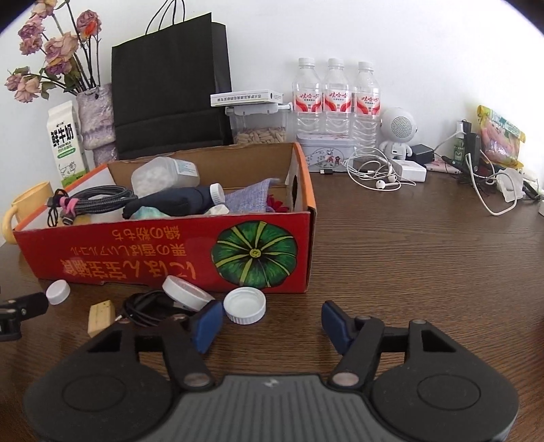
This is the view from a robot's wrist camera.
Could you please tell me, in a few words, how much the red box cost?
Can't tell from the photo.
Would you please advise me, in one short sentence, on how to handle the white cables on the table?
Lift the cables gently and avoid pulling or kinking them.
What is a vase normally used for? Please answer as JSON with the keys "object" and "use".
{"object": "vase", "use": "holding and displaying flowers"}
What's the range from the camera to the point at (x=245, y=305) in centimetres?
~17.6 centimeters.
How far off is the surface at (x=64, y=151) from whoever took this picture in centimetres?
~41.2 centimeters.
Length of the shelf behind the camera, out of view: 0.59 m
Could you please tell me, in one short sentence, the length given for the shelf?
The shelf's length is given as 0.59 m.
